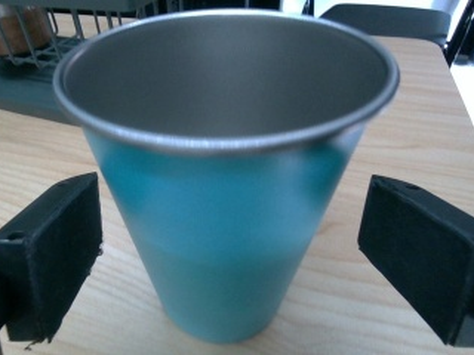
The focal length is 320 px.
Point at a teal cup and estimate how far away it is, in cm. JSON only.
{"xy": [225, 194], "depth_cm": 6.7}
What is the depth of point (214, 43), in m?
0.120
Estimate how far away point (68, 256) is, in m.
0.074
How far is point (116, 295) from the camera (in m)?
0.157
